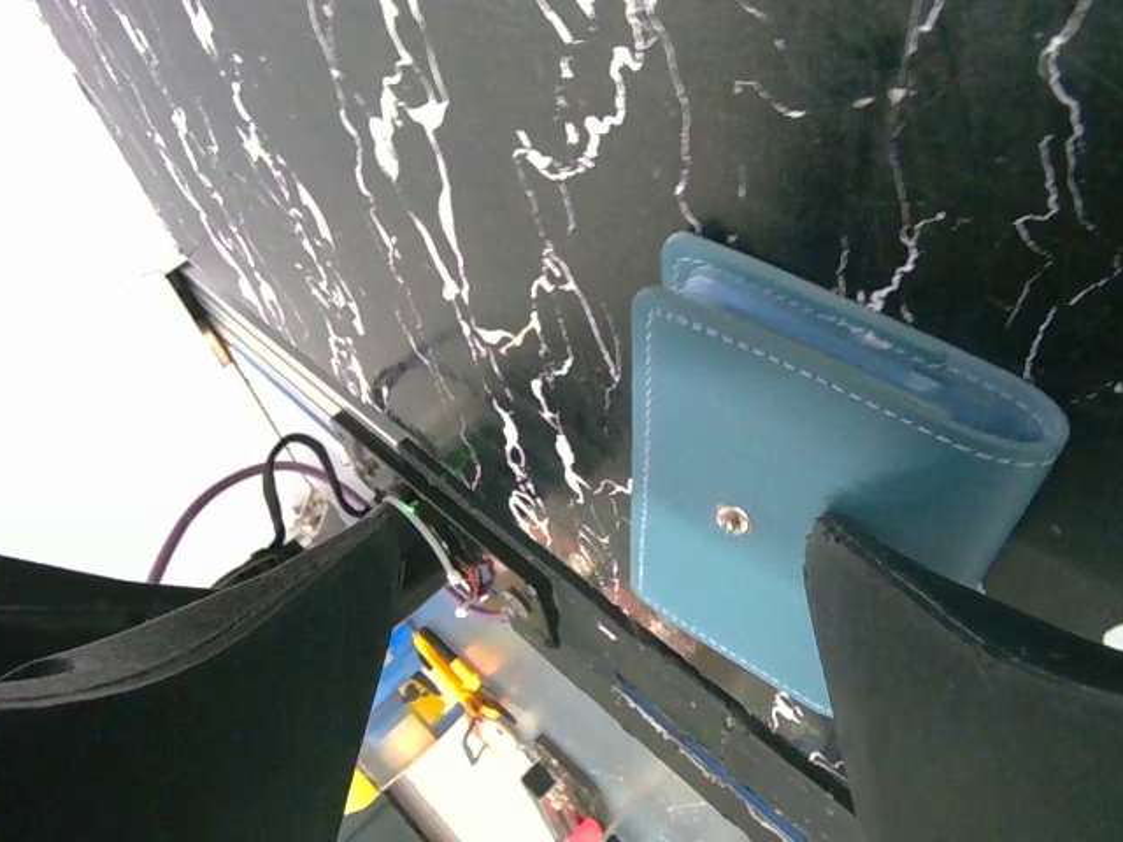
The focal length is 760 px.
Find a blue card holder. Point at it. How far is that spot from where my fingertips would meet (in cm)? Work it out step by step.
Where the fingertips would meet: at (600, 526), depth ~ 14.9 cm
Blue card holder: at (813, 411), depth ~ 13.3 cm
Forward = object depth - fingertip depth = 13.3 - 14.9 = -1.6 cm
Right of the fingertips ~ 3.7 cm
Down from the fingertips ~ -2.2 cm
Distance = sqrt(forward**2 + right**2 + down**2) = sqrt((-1.6)**2 + 3.7**2 + (-2.2)**2) = 4.6 cm
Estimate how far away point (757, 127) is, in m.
0.127
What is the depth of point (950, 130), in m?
0.104
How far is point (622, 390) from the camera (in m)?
0.211
